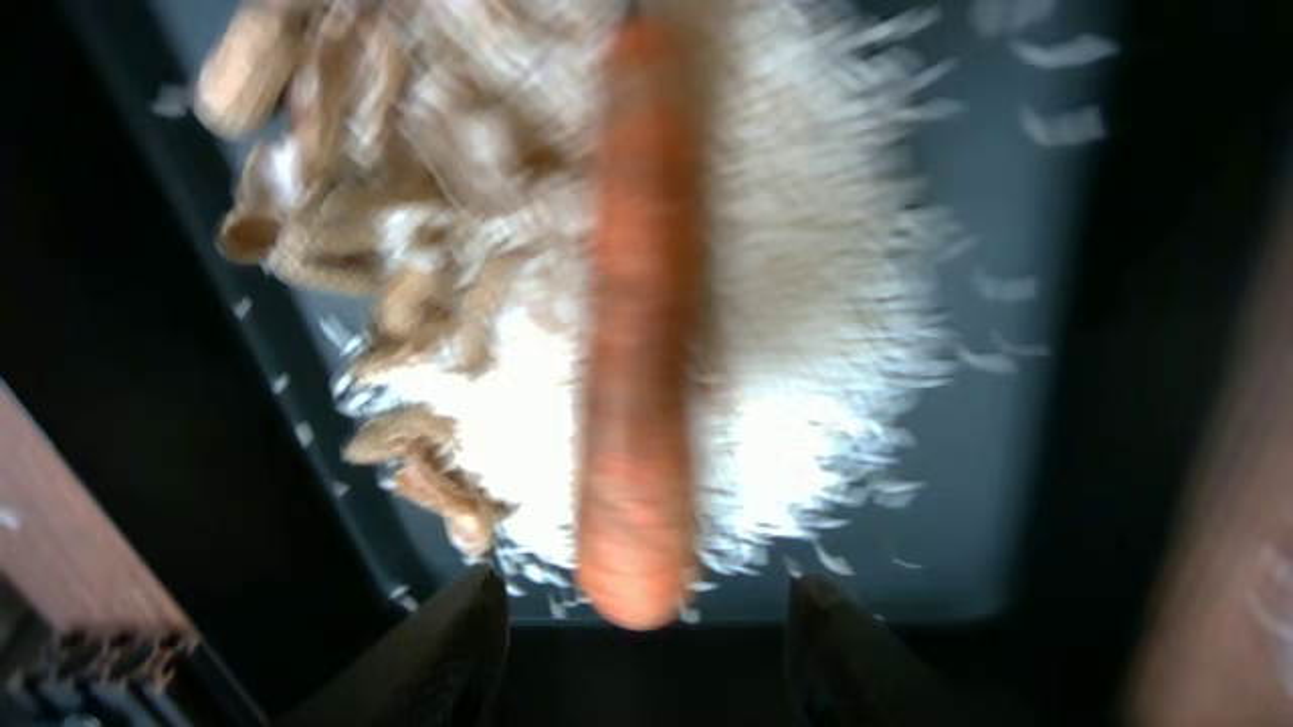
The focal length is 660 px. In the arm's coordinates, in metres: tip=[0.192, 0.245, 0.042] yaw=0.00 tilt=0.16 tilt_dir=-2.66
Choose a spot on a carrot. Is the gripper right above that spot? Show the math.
Carrot: at (643, 249)
Where the gripper would land: (665, 478)
Offset right in the image ≈ -0.005 m
Offset up in the image ≈ 0.042 m
Image right, in the arm's axes = (cos(yaw), sin(yaw)) = (cos(0.00), sin(0.00)) = (1.000, 0.000)
Image up, in the arm's axes = (-sin(yaw), cos(yaw)) = (0.000, 1.000)
Move = offset right × image right + offset up × image up = -0.005 × (1.000, 0.000) + 0.042 × (0.000, 1.000) = (-0.005, 0.042) m
New position = tip + move = (0.192, 0.245) + (-0.005, 0.042) = (0.187, 0.287) m
Length of the move = √((-0.005)² + 0.042²) = 0.042 m
Lined up (within 0.02 m)? 0.042 ≥ 0.02, so no
